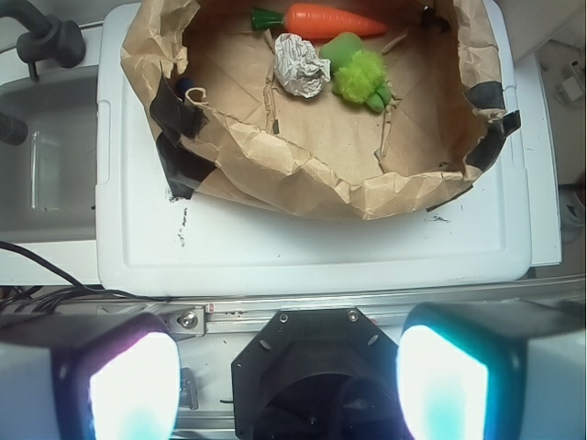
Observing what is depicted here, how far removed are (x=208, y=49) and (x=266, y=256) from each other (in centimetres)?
20.6

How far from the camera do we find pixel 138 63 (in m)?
0.189

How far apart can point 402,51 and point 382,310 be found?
24.1 centimetres

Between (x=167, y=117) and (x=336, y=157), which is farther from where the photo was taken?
(x=336, y=157)

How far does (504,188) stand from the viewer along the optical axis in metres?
0.273

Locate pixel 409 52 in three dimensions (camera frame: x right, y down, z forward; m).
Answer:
(0.122, -0.161, 0.272)

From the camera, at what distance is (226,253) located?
0.906ft

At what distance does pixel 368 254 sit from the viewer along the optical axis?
0.273 metres

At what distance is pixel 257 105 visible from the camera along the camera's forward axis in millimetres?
282

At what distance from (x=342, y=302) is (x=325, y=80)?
19.8cm

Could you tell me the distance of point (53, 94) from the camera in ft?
1.113

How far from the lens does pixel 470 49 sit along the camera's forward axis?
0.580 feet

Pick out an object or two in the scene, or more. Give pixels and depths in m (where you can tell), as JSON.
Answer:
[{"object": "brown kraft paper basin", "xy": [304, 174]}, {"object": "white lid", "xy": [304, 252], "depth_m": 0.274}, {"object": "sink-like tray", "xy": [47, 156]}, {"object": "white paper", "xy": [300, 63], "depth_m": 0.251}, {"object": "fuzzy lime-green toy", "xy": [360, 72], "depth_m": 0.254}, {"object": "orange toy carrot", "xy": [333, 19], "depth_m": 0.265}]

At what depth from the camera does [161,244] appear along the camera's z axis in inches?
10.98

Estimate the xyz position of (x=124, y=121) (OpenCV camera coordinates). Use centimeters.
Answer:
(-15.0, -10.0, 28.6)

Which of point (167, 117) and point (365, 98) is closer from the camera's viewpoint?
point (167, 117)

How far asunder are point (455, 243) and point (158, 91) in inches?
10.73
